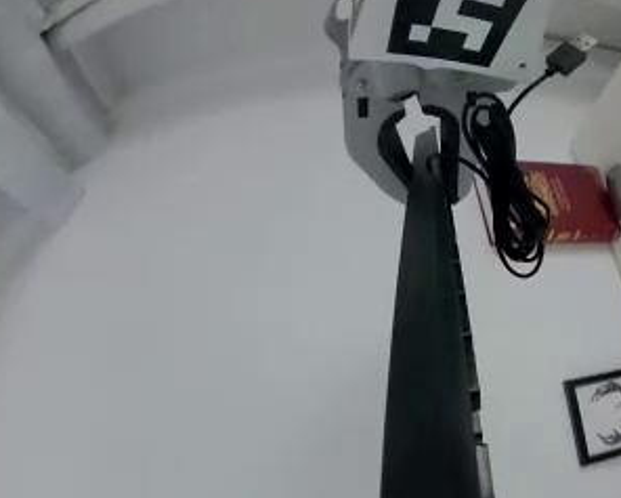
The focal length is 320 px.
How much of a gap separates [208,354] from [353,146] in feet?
1.456

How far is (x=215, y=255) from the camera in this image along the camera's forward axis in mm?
639

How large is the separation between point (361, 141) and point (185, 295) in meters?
0.489

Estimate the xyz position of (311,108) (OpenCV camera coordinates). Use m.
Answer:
(-0.011, -0.331, 0.802)

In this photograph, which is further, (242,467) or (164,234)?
(164,234)

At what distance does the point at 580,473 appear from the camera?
0.282 metres

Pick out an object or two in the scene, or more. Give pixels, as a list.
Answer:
- keyboard [433,406]

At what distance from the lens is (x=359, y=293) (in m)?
0.531

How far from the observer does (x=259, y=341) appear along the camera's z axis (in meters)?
0.532

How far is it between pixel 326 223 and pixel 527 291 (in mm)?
386

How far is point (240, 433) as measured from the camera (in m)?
0.465

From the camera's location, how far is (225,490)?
42.8 cm

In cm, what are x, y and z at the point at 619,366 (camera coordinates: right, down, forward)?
(52.9, 17.3, 34.8)

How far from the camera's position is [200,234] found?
674 mm

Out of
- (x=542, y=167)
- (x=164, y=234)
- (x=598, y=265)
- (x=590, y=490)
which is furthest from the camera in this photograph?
(x=164, y=234)

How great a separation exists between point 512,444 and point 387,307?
0.306 m

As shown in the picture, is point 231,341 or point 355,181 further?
point 355,181

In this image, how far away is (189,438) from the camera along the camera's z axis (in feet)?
1.585
